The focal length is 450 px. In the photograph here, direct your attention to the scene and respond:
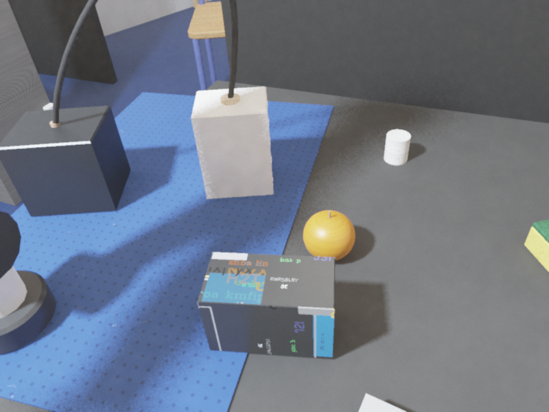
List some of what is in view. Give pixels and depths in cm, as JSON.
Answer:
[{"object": "cylinder", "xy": [396, 147], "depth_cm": 67.8}, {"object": "box", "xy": [269, 304], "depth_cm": 40.4}]

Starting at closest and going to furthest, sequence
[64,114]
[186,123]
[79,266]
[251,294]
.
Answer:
[251,294] < [79,266] < [64,114] < [186,123]

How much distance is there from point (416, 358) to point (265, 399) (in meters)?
0.154

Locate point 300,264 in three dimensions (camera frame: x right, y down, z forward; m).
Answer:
(0.026, 0.057, 0.439)

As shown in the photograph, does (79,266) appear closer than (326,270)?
No

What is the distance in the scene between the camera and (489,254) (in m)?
0.545

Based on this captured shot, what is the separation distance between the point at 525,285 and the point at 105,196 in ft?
1.780

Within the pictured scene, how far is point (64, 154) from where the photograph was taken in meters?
0.581

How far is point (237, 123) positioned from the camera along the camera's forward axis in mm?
576

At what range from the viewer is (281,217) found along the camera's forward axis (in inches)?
24.24

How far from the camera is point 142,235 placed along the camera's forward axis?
60.3 centimetres

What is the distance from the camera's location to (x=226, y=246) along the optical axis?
0.577m

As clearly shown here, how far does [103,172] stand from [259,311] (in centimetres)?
32.7

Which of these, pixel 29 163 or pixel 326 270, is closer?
pixel 326 270

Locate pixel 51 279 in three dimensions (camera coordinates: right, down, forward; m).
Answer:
(-0.275, 0.090, 0.552)

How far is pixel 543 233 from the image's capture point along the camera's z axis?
0.515 meters

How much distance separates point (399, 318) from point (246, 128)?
29.7cm

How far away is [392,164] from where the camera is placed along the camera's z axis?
69.9 centimetres
